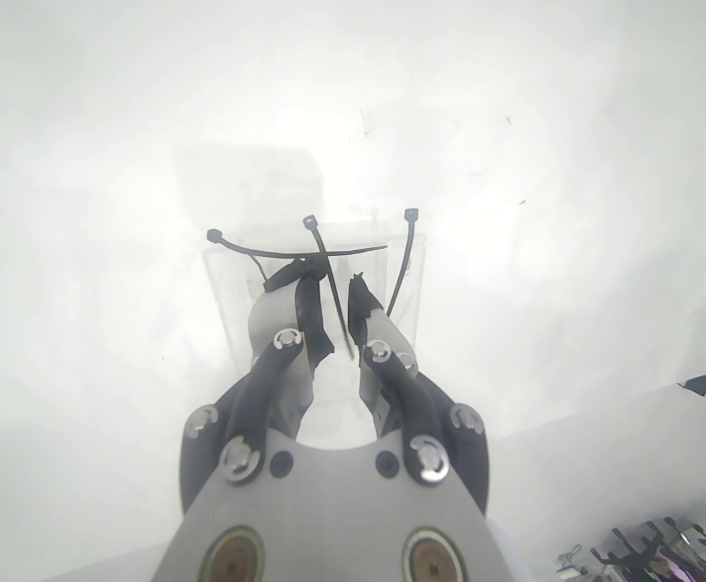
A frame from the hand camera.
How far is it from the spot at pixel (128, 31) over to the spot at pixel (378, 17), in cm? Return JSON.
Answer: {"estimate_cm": 10.6}
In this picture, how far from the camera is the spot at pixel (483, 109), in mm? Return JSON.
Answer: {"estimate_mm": 130}
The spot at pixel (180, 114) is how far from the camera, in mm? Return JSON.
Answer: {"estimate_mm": 114}
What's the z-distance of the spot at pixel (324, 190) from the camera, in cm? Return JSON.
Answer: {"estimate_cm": 13.5}
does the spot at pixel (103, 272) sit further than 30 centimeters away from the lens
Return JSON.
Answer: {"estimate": false}
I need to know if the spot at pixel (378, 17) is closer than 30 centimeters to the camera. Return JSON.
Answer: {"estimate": true}
